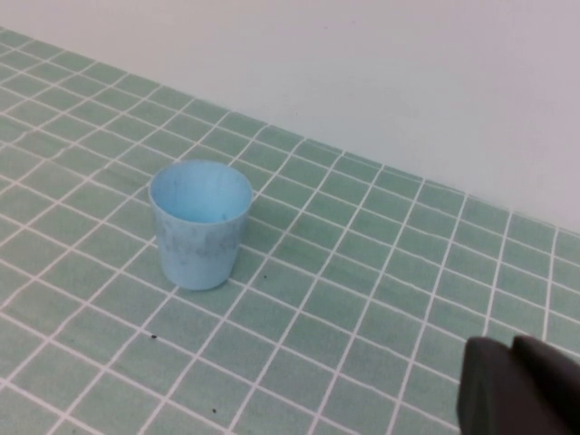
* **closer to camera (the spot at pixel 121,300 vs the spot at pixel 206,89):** the spot at pixel 121,300
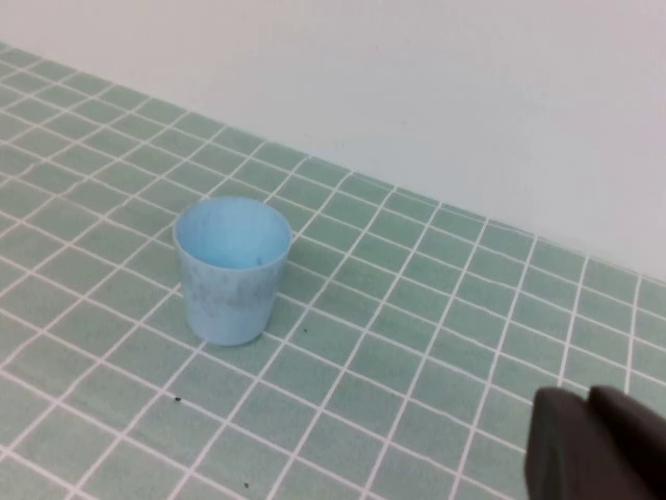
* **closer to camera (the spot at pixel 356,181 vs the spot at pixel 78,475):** the spot at pixel 78,475
